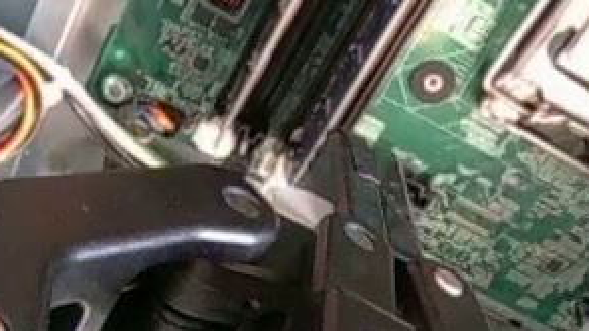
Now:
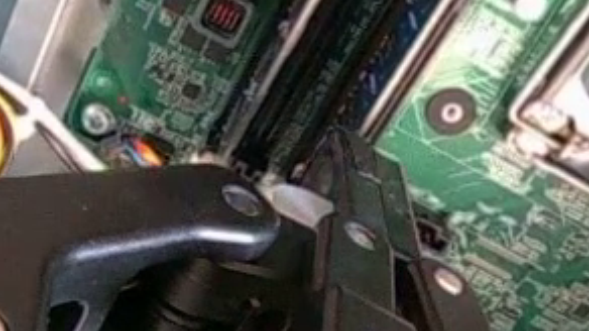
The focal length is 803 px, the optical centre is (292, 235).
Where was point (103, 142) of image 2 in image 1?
[122, 109]
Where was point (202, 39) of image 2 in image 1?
[210, 16]
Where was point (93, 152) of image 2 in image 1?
[113, 117]
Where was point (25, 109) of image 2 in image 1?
[53, 78]
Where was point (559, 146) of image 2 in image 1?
[529, 112]
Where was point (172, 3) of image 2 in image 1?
out of view
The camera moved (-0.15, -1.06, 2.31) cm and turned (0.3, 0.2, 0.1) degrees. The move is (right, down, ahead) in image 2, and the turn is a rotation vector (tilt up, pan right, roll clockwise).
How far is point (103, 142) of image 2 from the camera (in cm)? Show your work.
Match in image 1: (122, 109)
Lens distortion: small
Without the rotation = (122, 109) rotated by (-0.3, -0.2, -0.1) degrees = (119, 114)
Disparity in y = 114 - 142 = -28 px
Pixels from centre = 114 - 235 = -121 px
Depth = (focal length · move down - pixels from centre · move ahead) / disparity = (803 · (-1.06) - (-121) · 2.31) / (-28) = (-851.18 - (-279.51)) / (-28) = -571.67 / (-28) = 20.4 cm
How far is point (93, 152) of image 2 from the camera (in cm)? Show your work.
Match in image 1: (113, 117)
Lens distortion: small
Without the rotation = (113, 117) rotated by (-0.3, -0.2, -0.1) degrees = (110, 122)
Disparity in y = 122 - 152 = -30 px
Pixels from centre = 122 - 235 = -113 px
Depth = (focal length · move down - pixels from centre · move ahead) / disparity = (803 · (-1.06) - (-113) · 2.31) / (-30) = (-851.18 - (-261.03)) / (-30) = -590.15 / (-30) = 19.7 cm
